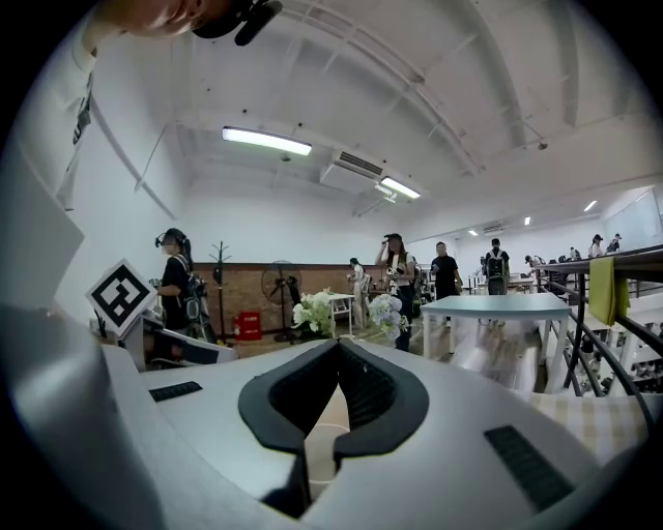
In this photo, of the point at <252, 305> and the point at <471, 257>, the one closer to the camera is the point at <252, 305>.
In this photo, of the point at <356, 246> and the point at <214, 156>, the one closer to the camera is the point at <214, 156>.
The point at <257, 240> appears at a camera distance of nine feet.
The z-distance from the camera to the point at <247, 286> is nine feet.
